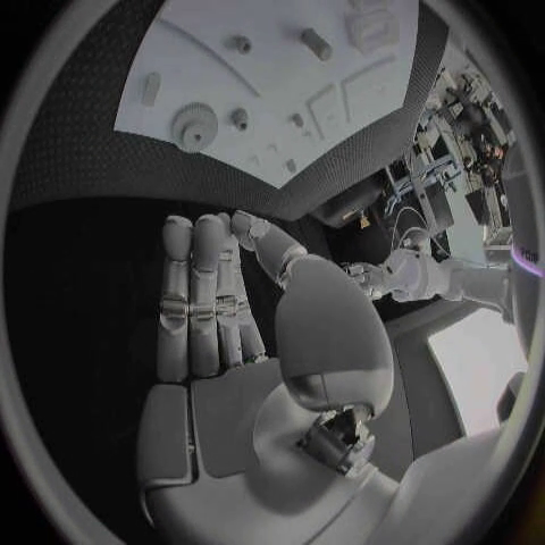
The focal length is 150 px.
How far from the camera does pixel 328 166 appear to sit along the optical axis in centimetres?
39.5

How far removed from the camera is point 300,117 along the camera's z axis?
0.642ft

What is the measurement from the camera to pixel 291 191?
46.5cm

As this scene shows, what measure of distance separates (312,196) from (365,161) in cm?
23.4

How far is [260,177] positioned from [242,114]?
164 millimetres

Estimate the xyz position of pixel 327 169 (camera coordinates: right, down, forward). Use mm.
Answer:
(183, -251, 412)

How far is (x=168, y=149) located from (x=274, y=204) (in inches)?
15.32

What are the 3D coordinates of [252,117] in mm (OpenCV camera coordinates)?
(-22, -178, 178)

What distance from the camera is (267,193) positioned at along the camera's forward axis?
41.8cm

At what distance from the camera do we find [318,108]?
186 mm

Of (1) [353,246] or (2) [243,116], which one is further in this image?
(1) [353,246]

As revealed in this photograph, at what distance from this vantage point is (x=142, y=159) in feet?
0.482

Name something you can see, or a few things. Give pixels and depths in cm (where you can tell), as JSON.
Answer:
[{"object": "gear", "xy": [193, 126], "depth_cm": 13.6}, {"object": "board", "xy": [285, 47]}]

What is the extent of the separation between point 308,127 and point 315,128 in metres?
0.018

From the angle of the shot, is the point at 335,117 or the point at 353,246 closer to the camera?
the point at 335,117

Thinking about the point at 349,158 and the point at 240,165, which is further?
the point at 349,158

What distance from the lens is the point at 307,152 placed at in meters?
0.303

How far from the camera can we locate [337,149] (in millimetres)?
325
